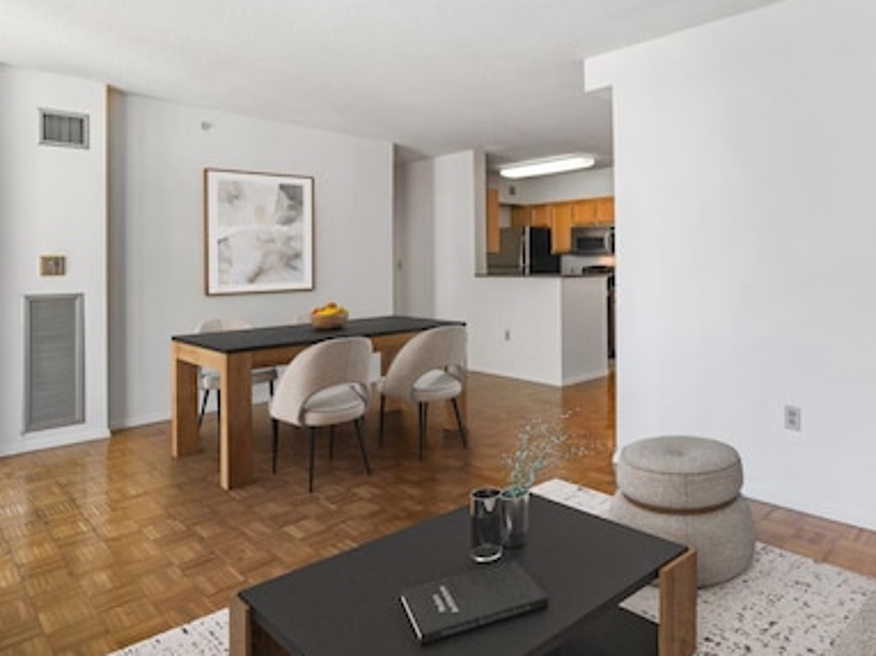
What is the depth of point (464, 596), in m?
1.469
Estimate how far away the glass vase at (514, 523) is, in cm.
176.7
